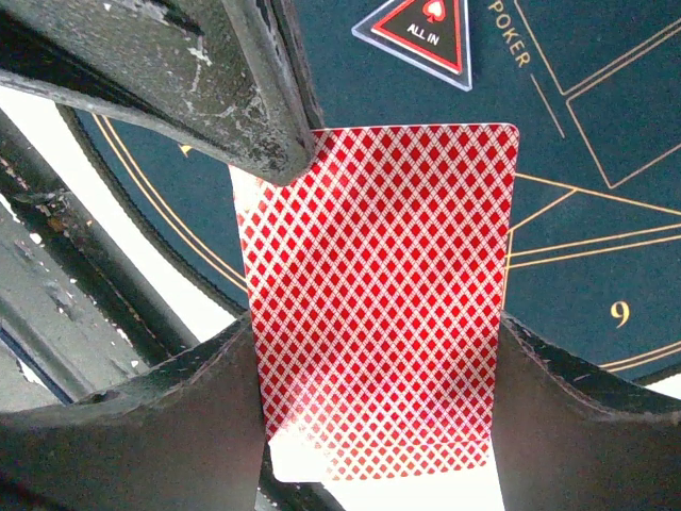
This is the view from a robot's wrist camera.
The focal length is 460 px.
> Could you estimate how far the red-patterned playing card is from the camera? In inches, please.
About 4.2 in.
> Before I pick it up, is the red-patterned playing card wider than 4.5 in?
No.
